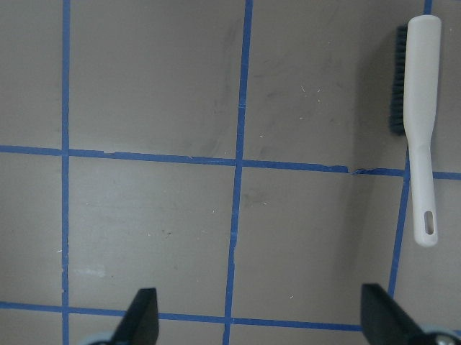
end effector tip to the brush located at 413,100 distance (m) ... 0.350
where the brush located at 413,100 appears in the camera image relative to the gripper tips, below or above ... above
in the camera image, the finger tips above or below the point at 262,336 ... above
